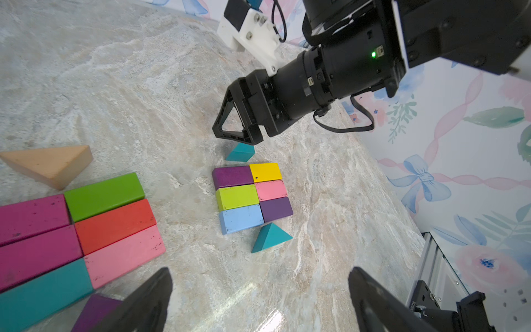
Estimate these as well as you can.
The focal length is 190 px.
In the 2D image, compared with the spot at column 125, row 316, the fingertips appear higher.
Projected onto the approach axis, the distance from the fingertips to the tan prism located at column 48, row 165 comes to 3 inches.
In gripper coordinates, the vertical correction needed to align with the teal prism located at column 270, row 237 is 4 inches down.
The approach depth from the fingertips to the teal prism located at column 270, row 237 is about 5 inches.
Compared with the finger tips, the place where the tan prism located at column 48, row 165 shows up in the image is higher.
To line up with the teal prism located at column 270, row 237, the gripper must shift right.
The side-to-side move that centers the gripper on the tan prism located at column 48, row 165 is 7 inches to the left.
